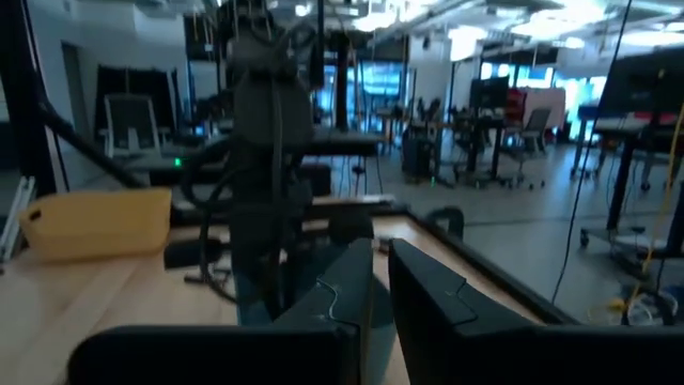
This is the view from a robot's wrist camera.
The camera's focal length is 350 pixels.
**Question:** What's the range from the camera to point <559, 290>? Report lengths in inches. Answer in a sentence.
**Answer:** The z-distance from the camera to point <559, 290> is 85.8in.

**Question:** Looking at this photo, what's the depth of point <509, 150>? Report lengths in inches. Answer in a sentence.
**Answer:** The range from the camera to point <509, 150> is 195.8in.

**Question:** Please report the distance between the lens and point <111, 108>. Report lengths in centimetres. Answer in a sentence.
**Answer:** The distance between the lens and point <111, 108> is 350.8cm.

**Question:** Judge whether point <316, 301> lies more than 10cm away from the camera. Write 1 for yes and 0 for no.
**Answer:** 0

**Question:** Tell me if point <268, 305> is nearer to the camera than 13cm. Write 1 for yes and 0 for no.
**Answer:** 0

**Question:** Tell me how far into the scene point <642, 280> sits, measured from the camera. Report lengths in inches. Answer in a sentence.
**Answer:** Seen from the camera, point <642, 280> lies at a depth of 82.7in.

